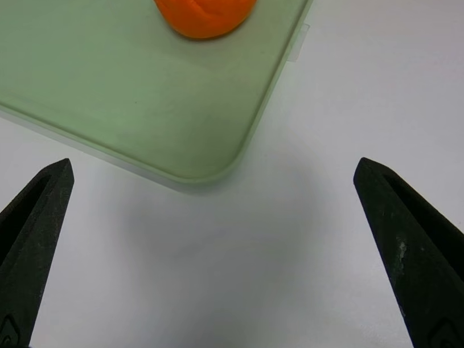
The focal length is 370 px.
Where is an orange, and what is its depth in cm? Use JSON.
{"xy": [205, 5], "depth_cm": 21.5}
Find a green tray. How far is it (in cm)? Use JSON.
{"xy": [70, 76], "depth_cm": 28.0}
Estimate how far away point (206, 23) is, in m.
0.229
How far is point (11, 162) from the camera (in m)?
0.272
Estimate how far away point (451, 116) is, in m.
0.220
